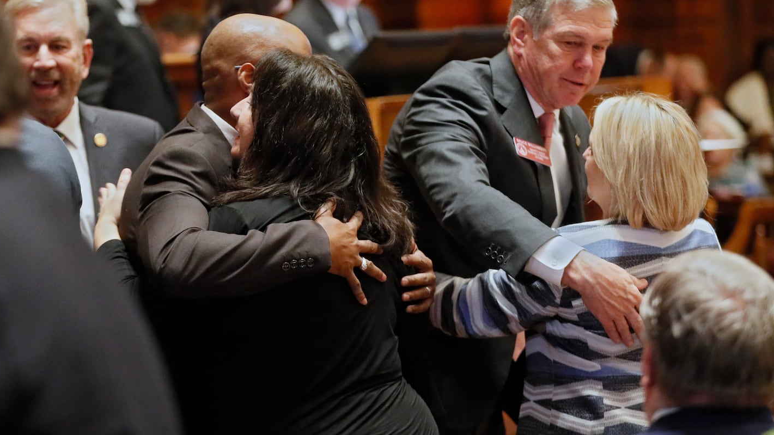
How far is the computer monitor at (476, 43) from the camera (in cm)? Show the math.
Endpoints: (453, 45), (507, 41)
Real size ≈ 19.9 cm
Apparent size = sqrt((507 - 453)^2 + (45 - 41)^2) = 54 px
Focal length ≈ 1920 px
Depth = focal length * real size / apparent size = 1920 * 19.9 / 54 = 707.6 cm
